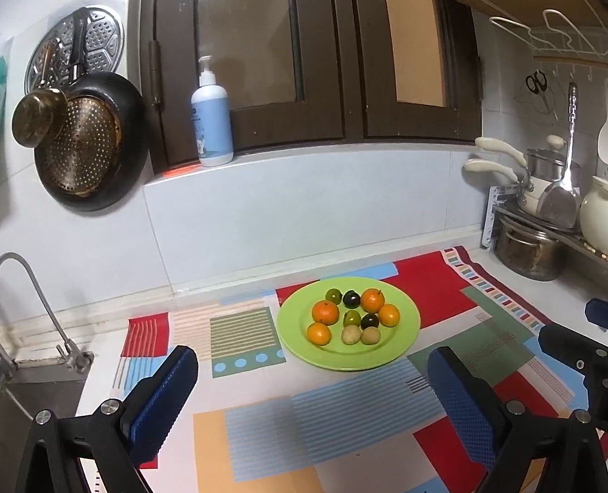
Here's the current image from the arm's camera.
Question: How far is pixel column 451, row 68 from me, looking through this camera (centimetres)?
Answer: approx. 50.3 cm

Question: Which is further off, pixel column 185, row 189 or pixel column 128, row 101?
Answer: pixel column 185, row 189

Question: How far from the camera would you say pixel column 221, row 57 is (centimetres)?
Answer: approx. 40.4 cm

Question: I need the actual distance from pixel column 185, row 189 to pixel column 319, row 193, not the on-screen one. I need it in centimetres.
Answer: approx. 22.1 cm

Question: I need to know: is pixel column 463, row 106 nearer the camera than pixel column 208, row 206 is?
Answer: no

